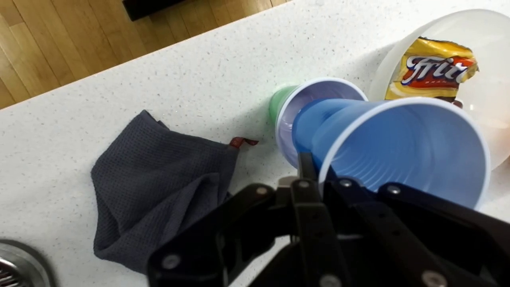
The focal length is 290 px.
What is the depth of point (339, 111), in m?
0.181
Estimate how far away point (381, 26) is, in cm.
37.6
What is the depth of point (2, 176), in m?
0.352
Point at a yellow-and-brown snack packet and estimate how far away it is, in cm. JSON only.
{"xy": [438, 65], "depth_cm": 33.7}
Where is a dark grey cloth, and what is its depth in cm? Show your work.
Location: (163, 170)
Endpoints: (125, 266), (180, 133)
Apparent size = √((180 - 125)² + (266 - 133)²) = 144 px
Physical size ≈ 17.5 cm
Depth = focal length · physical size / apparent size = 290 · 17.5 / 144 = 35.2 cm
